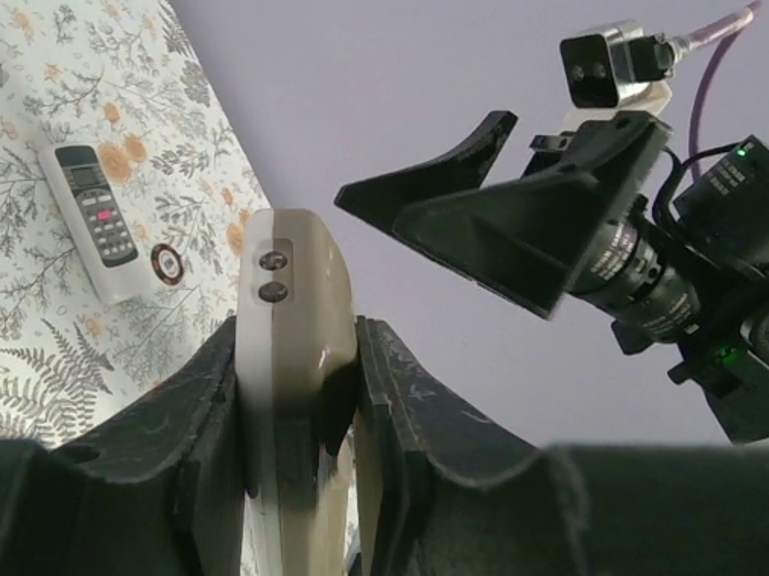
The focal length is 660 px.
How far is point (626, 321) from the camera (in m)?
0.365
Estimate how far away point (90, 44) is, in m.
0.618
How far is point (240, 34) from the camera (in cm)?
79.5
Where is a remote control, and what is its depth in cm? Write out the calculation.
Position in the image: (117, 269)
Endpoints: (59, 144), (131, 297)
Size in pixels = √((131 − 59)² + (297 − 144)²) = 169 px
Physical size ≈ 13.4 cm
Distance from the camera = focal length × physical size ÷ size in pixels = 660 × 13.4 ÷ 169 = 52.3 cm
